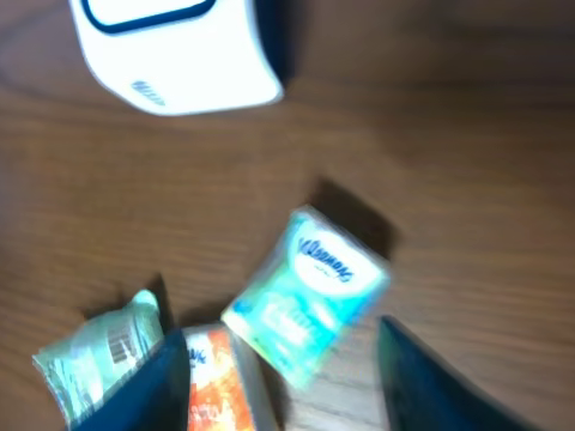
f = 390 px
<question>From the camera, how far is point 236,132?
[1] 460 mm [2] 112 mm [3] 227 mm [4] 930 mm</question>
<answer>3</answer>
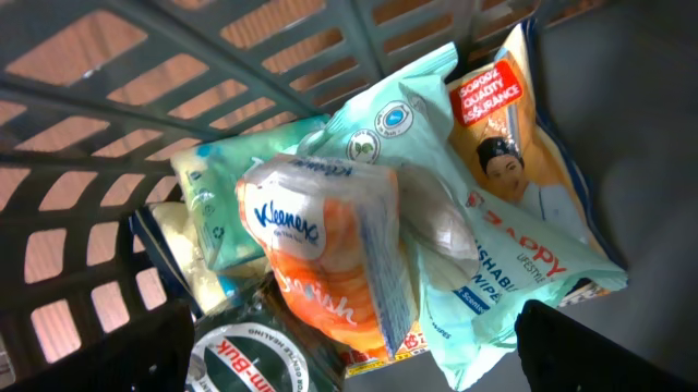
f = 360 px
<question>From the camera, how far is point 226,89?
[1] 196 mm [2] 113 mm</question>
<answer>2</answer>
